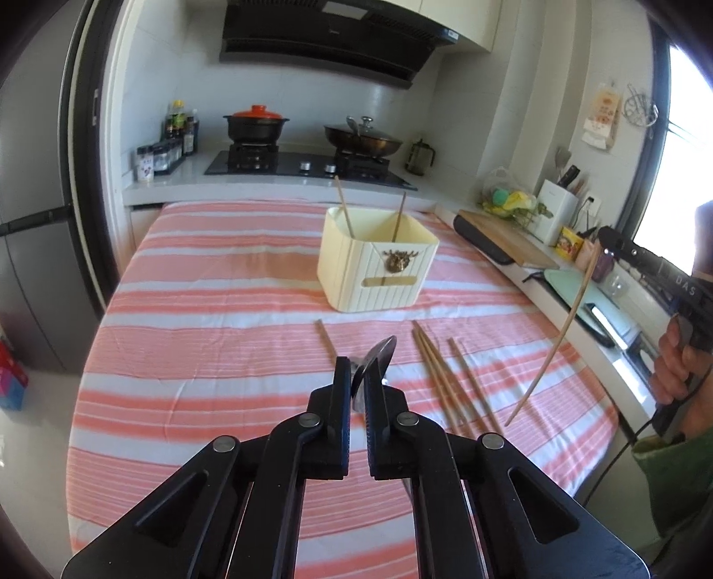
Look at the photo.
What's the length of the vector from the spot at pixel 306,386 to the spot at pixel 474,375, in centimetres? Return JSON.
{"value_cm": 24.5}
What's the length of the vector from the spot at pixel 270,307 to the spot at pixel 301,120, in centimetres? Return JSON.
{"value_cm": 108.4}
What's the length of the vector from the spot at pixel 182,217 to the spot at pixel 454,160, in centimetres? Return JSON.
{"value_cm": 111.4}
